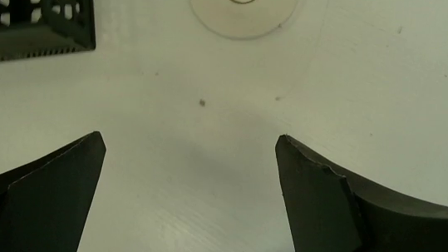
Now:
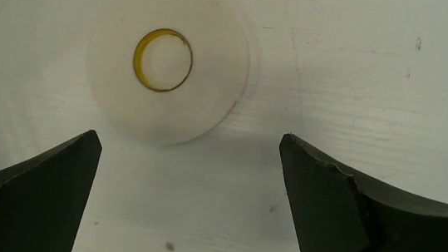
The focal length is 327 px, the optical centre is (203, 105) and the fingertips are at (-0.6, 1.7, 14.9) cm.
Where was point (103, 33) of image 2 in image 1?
out of view
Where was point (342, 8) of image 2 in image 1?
out of view
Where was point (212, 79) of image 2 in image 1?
[269, 6]
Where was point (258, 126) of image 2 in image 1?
[288, 45]
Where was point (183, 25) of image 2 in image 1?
out of view
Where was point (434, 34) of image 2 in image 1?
[410, 27]
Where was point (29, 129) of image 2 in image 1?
out of view
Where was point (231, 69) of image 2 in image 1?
[284, 4]
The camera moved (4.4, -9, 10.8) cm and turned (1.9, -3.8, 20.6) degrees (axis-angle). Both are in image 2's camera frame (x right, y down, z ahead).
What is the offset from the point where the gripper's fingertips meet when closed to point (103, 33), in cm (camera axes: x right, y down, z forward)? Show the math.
In image 1: out of view, so can't triangulate
Depth ~ 23.3 cm
Right of the camera = (x - centre x) * depth / focal length = (103 - 203) * 23.3 / 327 = -7.1 cm
Down from the camera = (y - centre y) * depth / focal length = (33 - 105) * 23.3 / 327 = -5.1 cm
From the fingertips = (right, down, depth) - fingertips = (-7.1, -5.1, 23.3) - (-0.6, 1.7, 14.9) = (-6.5, -6.8, 8.4) cm
Between the fingers? no
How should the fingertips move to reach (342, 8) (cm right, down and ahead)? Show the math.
In image 1: out of view, so can't triangulate
Depth ~ 20.0 cm
Right of the camera = (x - centre x) * depth / focal length = (342 - 203) * 20.0 / 327 = 8.5 cm
Down from the camera = (y - centre y) * depth / focal length = (8 - 105) * 20.0 / 327 = -5.9 cm
From the fingertips = (right, down, depth) - fingertips = (8.5, -5.9, 20.0) - (-0.6, 1.7, 14.9) = (9.1, -7.6, 5.1) cm
Between the fingers? no
